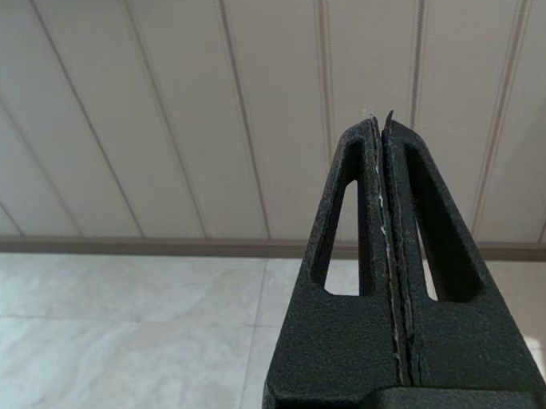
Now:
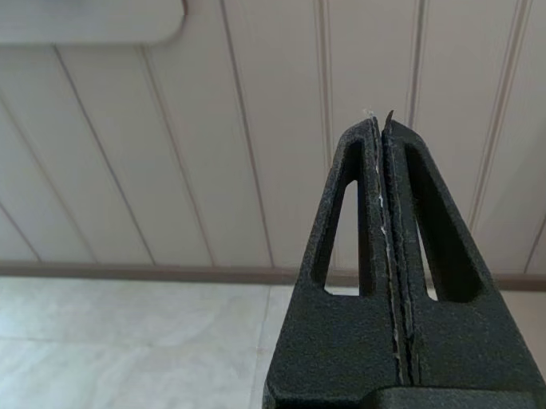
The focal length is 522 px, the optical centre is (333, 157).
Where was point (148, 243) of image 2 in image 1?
[136, 215]
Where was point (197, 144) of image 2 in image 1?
[183, 96]
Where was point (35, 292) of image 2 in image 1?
[17, 267]
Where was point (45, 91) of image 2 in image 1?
[15, 35]
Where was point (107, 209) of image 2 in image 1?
[89, 174]
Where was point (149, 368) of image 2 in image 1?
[137, 345]
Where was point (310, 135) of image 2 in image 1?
[307, 83]
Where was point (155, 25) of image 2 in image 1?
out of view
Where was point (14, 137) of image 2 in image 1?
out of view
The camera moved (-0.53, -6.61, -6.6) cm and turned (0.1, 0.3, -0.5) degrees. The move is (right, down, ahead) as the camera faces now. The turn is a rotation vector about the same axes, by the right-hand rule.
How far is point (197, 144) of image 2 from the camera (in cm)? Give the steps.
Same point in image 1: (183, 96)
Lens distortion: small
Corrected for the turn = (183, 96) rotated by (-0.1, -0.3, 0.5) degrees = (181, 96)
Shift in y = 96 - 144 = -48 px
Pixels from centre = 96 - 157 = -61 px
Depth = (focal length · move down - pixels from centre · move ahead) / shift = (522 · (-6.61) - (-61) · (-6.6)) / (-48) = (-3450.42 - 402.6) / (-48) = -3853.02 / (-48) = 80.3 cm
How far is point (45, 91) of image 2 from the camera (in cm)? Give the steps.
Same point in image 1: (15, 35)
Lens distortion: small
Corrected for the turn = (15, 35) rotated by (-0.1, -0.3, 0.5) degrees = (12, 33)
Shift in y = 33 - 91 = -58 px
Pixels from centre = 33 - 157 = -124 px
Depth = (focal length · move down - pixels from centre · move ahead) / shift = (522 · (-6.61) - (-124) · (-6.6)) / (-58) = (-3450.42 - 818.4) / (-58) = -4268.82 / (-58) = 73.6 cm
